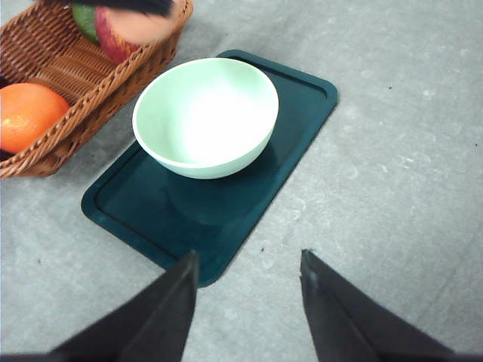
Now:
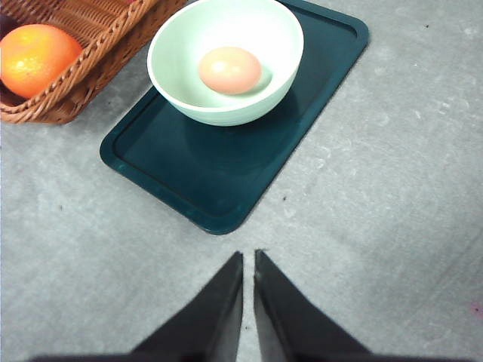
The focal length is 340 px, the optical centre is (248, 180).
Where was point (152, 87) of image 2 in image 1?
[135, 141]
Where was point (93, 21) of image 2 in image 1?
[80, 78]
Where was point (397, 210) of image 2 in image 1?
[369, 261]
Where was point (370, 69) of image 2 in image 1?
[339, 127]
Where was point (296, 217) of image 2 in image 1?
[274, 268]
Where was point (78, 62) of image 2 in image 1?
[64, 119]
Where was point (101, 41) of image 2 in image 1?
[87, 100]
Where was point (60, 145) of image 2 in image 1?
[42, 197]
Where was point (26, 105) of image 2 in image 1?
[11, 161]
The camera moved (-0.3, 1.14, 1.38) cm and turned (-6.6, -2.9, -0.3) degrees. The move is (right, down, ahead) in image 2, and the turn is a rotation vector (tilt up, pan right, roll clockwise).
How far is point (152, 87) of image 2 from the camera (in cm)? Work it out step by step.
Match in image 1: (135, 141)
Lens distortion: small
Corrected for the turn = (135, 141) rotated by (6.6, 2.9, 0.3) degrees = (152, 101)
Shift in y = 101 - 87 = 14 px
Pixels from centre = 101 - 180 = -79 px
Depth = (focal length * move down - pixels from centre * move ahead) / shift = (340 * 1.14 - (-79) * 1.38) / 14 = (387.6 - (-109.02)) / 14 = 496.62 / 14 = 35.5 cm
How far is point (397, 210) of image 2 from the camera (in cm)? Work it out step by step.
Match in image 1: (369, 261)
Lens distortion: small
Corrected for the turn = (369, 261) rotated by (6.6, 2.9, 0.3) degrees = (386, 222)
Shift in y = 222 - 210 = 12 px
Pixels from centre = 222 - 180 = 42 px
Depth = (focal length * move down - pixels from centre * move ahead) / shift = (340 * 1.14 - 42 * 1.38) / 12 = (387.6 - 57.96) / 12 = 329.64 / 12 = 27.5 cm
